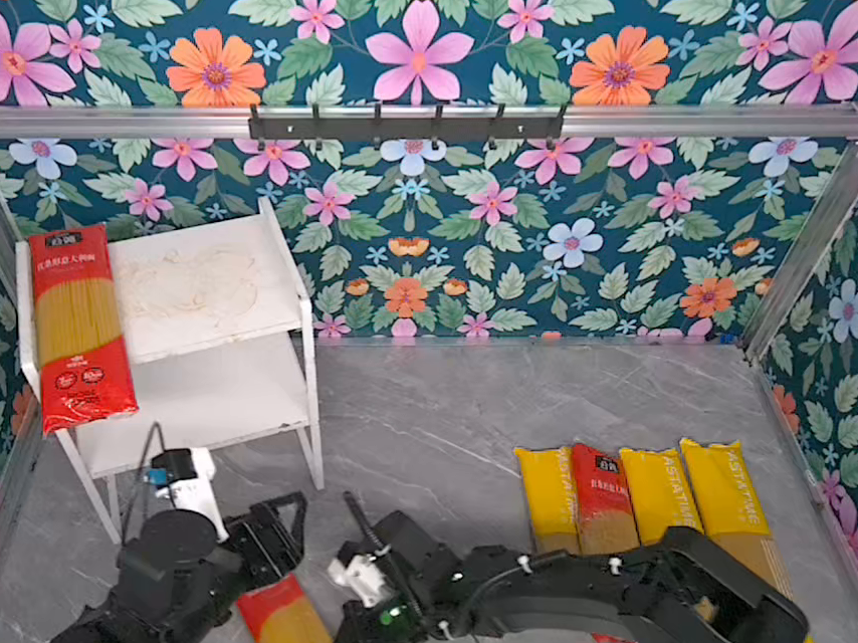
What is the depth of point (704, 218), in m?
1.086
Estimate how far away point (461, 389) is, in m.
1.179
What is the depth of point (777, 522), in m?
1.017
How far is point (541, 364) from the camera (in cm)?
120.9
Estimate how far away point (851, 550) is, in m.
1.042
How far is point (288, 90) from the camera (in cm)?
93.9
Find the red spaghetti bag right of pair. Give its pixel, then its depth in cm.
(83, 362), 72.1 cm
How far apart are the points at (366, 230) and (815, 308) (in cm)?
69.3
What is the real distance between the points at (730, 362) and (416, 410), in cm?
53.8
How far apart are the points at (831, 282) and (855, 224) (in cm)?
8.8
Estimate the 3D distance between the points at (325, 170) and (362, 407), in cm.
35.5
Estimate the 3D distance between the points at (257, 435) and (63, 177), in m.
0.473
